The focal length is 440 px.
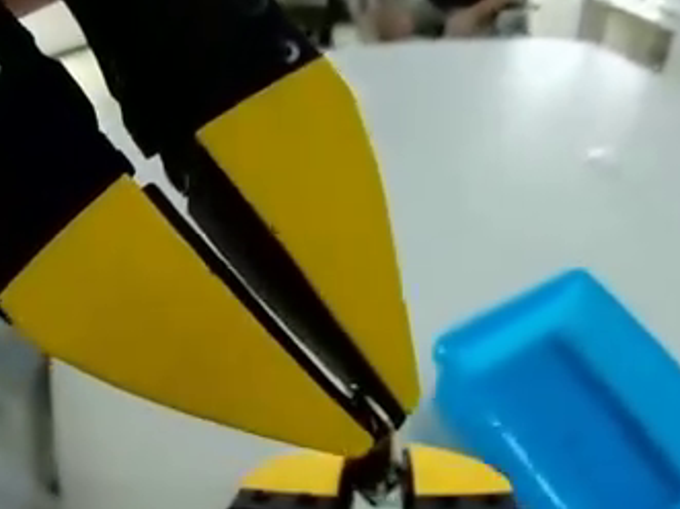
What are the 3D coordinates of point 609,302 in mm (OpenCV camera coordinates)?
(162, 31, 227)

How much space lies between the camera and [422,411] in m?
0.241

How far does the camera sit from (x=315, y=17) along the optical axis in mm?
2016

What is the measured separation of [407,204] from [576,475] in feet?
0.861

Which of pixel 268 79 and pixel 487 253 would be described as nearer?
pixel 268 79

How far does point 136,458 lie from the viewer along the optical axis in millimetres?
214

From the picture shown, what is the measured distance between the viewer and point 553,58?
761 millimetres

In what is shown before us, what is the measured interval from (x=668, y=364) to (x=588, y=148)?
1.209 ft

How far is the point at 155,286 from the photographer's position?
4.6 cm

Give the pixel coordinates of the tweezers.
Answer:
(298, 327)

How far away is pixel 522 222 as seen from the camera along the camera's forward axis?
367mm

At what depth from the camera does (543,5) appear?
2318mm

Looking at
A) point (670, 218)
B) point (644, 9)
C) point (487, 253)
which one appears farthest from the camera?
point (644, 9)

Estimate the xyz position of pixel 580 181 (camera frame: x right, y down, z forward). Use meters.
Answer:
(0.262, -0.078, 0.421)

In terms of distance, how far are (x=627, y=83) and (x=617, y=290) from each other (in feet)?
2.149

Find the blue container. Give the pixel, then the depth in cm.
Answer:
(594, 427), 22.1 cm

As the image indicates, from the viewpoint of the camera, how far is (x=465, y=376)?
19.9 centimetres

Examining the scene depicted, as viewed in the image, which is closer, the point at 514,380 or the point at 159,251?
the point at 159,251

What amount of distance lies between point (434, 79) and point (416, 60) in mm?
86
